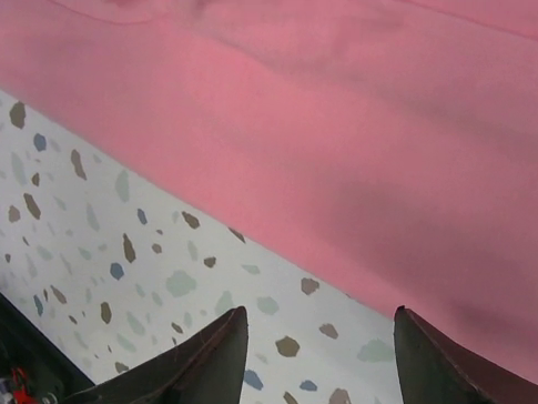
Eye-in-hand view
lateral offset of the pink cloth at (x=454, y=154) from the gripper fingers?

4.8 cm right, more or less.

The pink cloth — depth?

15.6 cm, roughly.

